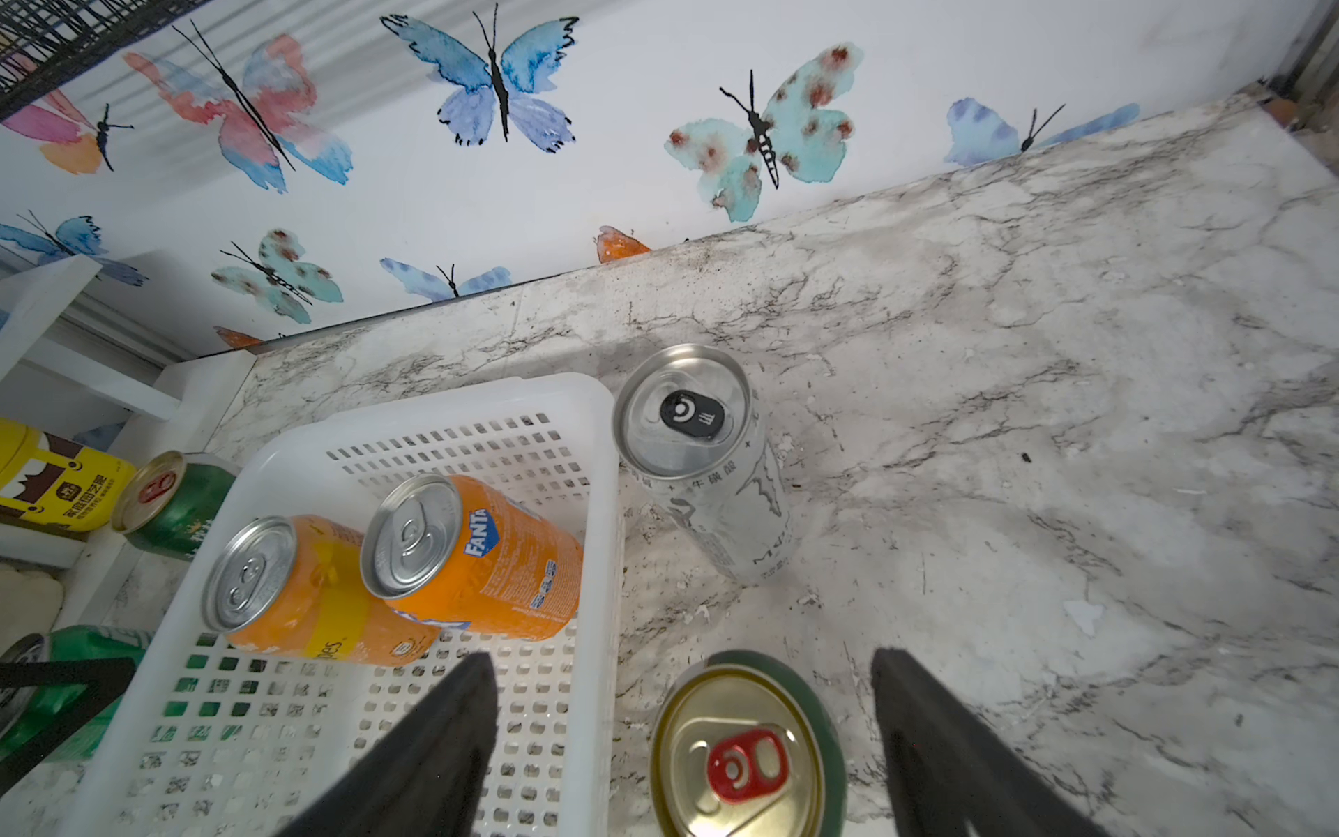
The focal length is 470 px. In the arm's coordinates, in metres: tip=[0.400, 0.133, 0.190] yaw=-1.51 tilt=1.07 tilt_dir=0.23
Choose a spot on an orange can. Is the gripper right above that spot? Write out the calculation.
Orange can: pixel (471, 562)
Where the gripper would land: (738, 708)
Offset right in the image ≈ -0.116 m
Offset up in the image ≈ 0.053 m
Image right, in the arm's axes = (cos(yaw), sin(yaw)) = (cos(-1.51), sin(-1.51)) = (0.061, -0.998)
Image up, in the arm's axes = (-sin(yaw), cos(yaw)) = (0.998, 0.061)
Move = offset right × image right + offset up × image up = -0.116 × (0.061, -0.998) + 0.053 × (0.998, 0.061) = (0.046, 0.119) m
New position = tip + move = (0.400, 0.133) + (0.046, 0.119) = (0.446, 0.252) m
Distance to move = √(0.046² + 0.119²) = 0.128 m
Lined up (within 0.02 m)? 0.128 ≥ 0.02, so no
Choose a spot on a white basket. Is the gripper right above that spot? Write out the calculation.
White basket: pixel (234, 734)
Where the gripper would land: (738, 708)
Offset right in the image ≈ -0.291 m
Offset up in the image ≈ -0.006 m
Image right, in the arm's axes = (cos(yaw), sin(yaw)) = (cos(-1.51), sin(-1.51)) = (0.061, -0.998)
Image up, in the arm's axes = (-sin(yaw), cos(yaw)) = (0.998, 0.061)
Move = offset right × image right + offset up × image up = -0.291 × (0.061, -0.998) + (-0.006) × (0.998, 0.061) = (-0.024, 0.290) m
New position = tip + move = (0.400, 0.133) + (-0.024, 0.290) = (0.376, 0.423) m
Distance to move = √((-0.024)² + 0.290²) = 0.291 m
Lined up (within 0.02 m)? 0.291 ≥ 0.02, so no
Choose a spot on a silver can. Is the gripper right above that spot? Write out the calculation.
Silver can: pixel (690, 428)
Where the gripper would land: (738, 708)
Offset right in the image ≈ -0.005 m
Offset up in the image ≈ 0.079 m
Image right, in the arm's axes = (cos(yaw), sin(yaw)) = (cos(-1.51), sin(-1.51)) = (0.061, -0.998)
Image up, in the arm's axes = (-sin(yaw), cos(yaw)) = (0.998, 0.061)
Move = offset right × image right + offset up × image up = -0.005 × (0.061, -0.998) + 0.079 × (0.998, 0.061) = (0.079, 0.010) m
New position = tip + move = (0.400, 0.133) + (0.079, 0.010) = (0.479, 0.143) m
Distance to move = √(0.079² + 0.010²) = 0.080 m
Lined up (within 0.02 m)? 0.080 ≥ 0.02, so no
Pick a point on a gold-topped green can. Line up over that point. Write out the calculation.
Gold-topped green can: pixel (174, 495)
Where the gripper would land: (738, 708)
Offset right in the image ≈ -0.351 m
Offset up in the image ≈ 0.111 m
Image right, in the arm's axes = (cos(yaw), sin(yaw)) = (cos(-1.51), sin(-1.51)) = (0.061, -0.998)
Image up, in the arm's axes = (-sin(yaw), cos(yaw)) = (0.998, 0.061)
Move = offset right × image right + offset up × image up = -0.351 × (0.061, -0.998) + 0.111 × (0.998, 0.061) = (0.089, 0.357) m
New position = tip + move = (0.400, 0.133) + (0.089, 0.357) = (0.489, 0.490) m
Distance to move = √(0.089² + 0.357²) = 0.368 m
Lined up before moving (within 0.02 m)? 0.368 ≥ 0.02, so no
